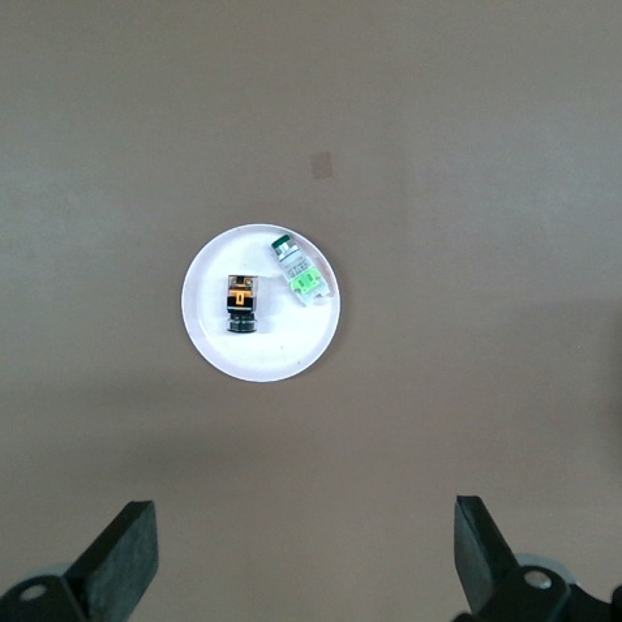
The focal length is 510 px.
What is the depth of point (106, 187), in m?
0.593
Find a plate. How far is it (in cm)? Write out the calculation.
Location: (294, 333)
Edge pixels: (181, 303), (339, 303)
Span in pixels = 339 - 181 = 158 px
True span ≈ 18.6 cm
Depth = focal length · true span / span in pixels = 510 · 18.6 / 158 = 60.0 cm
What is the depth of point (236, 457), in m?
0.626
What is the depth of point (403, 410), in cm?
62.1
